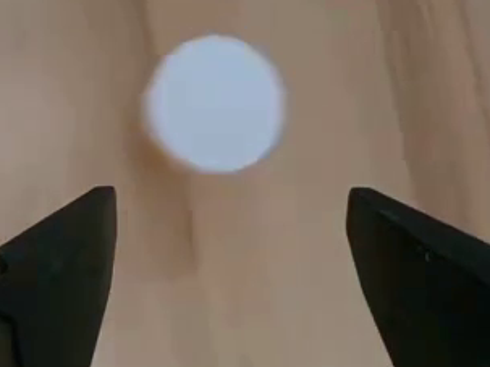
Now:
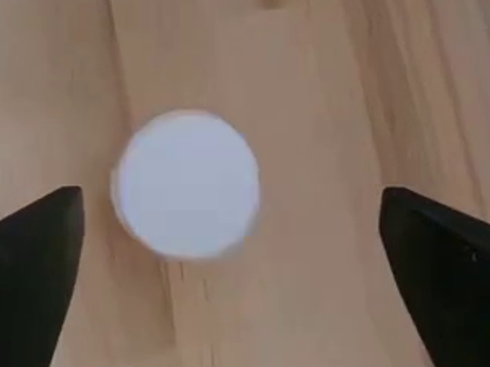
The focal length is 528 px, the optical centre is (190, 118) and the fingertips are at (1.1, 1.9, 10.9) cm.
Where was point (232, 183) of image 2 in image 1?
[256, 101]
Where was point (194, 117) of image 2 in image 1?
[221, 41]
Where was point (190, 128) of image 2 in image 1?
[218, 49]
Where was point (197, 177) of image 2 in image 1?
[226, 94]
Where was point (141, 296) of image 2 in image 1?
[165, 222]
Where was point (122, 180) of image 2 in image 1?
[153, 99]
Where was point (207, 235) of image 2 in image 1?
[235, 148]
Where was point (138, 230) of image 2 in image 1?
[169, 143]
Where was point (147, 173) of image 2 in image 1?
[181, 90]
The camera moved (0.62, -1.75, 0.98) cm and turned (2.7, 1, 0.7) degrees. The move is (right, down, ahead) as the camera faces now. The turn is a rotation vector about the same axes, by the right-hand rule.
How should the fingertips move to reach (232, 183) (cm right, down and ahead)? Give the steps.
Match in image 1: (256, 101)
Lens distortion: small
With the camera's turn undone = (256, 101) rotated by (-2.7, -1, -0.7) degrees = (247, 125)
Shift in y = 125 − 183 = -58 px
Pixels from centre = 125 − 118 = 7 px
Depth = (focal length × move down − pixels from centre × move ahead) ÷ shift = (528 × (-1.75) − 7 × 0.98) ÷ (-58) = (-924 − 6.86) ÷ (-58) = -930.86 ÷ (-58) = 16.0 cm
Right of the camera = (x − centre x) × depth ÷ focal length = (232 − 190) × 16.0 ÷ 528 = 1.3 cm
Down from the camera = (y − centre y) × depth ÷ focal length = (183 − 118) × 16.0 ÷ 528 = 2.0 cm
Offset = (right, down, depth) − fingertips = (1.3, 2.0, 16.0) − (1.1, 1.9, 10.9) = (0.2, 0.1, 5.1) cm
Between the fingers? no
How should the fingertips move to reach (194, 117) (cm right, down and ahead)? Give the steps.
Match in image 1: (221, 41)
Lens distortion: small
With the camera's turn undone = (221, 41) rotated by (-2.7, -1, -0.7) degrees = (211, 66)
Shift in y = 66 − 117 = -51 px
Pixels from centre = 66 − 118 = -52 px
Depth = (focal length × move down − pixels from centre × move ahead) ÷ shift = (528 × (-1.75) − (-52) × 0.98) ÷ (-51) = (-924 − (-50.96)) ÷ (-51) = -873.04 ÷ (-51) = 17.1 cm
Right of the camera = (x − centre x) × depth ÷ focal length = (194 − 190) × 17.1 ÷ 528 = 0.1 cm
Down from the camera = (y − centre y) × depth ÷ focal length = (117 − 118) × 17.1 ÷ 528 = 0.0 cm
Offset = (right, down, depth) − fingertips = (0.1, 0.0, 17.1) − (1.1, 1.9, 10.9) = (-1.0, -1.9, 6.2) cm
Between the fingers? no
